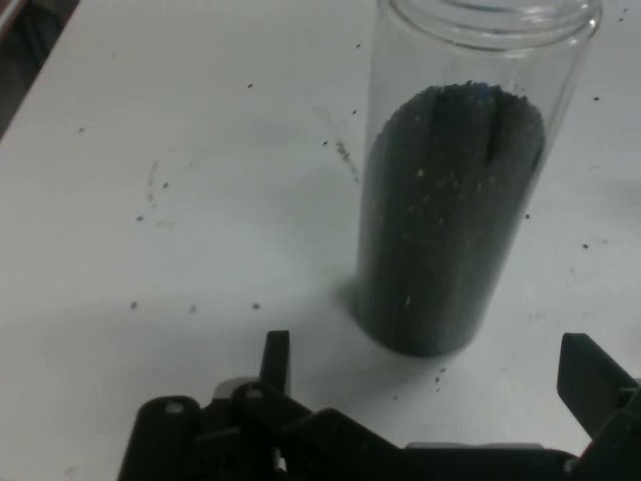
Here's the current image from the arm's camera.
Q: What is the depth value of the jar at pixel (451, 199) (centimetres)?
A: 20.5
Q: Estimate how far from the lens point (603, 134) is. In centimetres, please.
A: 38.7
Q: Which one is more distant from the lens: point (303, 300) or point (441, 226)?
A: point (303, 300)
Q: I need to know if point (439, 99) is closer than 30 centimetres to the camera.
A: Yes.
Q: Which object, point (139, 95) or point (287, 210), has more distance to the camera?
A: point (139, 95)
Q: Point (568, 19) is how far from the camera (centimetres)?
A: 16.4
